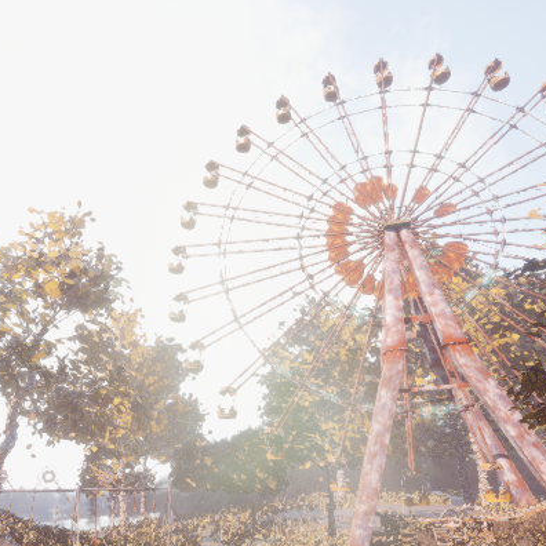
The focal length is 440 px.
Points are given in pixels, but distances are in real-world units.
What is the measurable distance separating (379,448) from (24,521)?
27.5 meters

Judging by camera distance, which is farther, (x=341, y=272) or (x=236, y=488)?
(x=236, y=488)

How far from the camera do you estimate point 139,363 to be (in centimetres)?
6692

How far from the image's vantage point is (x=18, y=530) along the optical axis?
29.1 metres

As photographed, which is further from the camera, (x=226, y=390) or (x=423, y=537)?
(x=226, y=390)

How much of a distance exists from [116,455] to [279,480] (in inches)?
944

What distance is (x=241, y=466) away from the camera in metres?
53.1

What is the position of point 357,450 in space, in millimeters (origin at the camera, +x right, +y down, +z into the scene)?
(8553, 18512, 44712)

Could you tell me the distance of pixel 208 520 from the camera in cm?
5652

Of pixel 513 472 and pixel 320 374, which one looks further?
pixel 320 374

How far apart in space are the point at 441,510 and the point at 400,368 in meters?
38.6

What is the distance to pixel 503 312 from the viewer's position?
62434 millimetres

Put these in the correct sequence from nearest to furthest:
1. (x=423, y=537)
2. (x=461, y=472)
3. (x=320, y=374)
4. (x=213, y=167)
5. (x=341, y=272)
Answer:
(x=423, y=537) → (x=341, y=272) → (x=320, y=374) → (x=213, y=167) → (x=461, y=472)

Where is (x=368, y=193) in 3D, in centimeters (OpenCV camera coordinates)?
(884, -713, 4501)

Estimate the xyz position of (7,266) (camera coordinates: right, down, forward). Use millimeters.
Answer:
(-23244, -398, 36404)

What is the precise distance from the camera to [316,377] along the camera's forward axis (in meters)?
47.7

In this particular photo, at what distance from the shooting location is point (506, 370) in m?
58.6

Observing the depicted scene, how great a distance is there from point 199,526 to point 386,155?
4820 cm

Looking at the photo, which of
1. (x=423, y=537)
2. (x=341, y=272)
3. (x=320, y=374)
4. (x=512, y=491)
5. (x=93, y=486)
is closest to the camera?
(x=423, y=537)

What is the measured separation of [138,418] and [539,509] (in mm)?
32877

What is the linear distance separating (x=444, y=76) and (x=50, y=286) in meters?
45.5

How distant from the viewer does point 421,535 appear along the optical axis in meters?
29.9

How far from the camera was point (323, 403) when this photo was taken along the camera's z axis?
4676cm
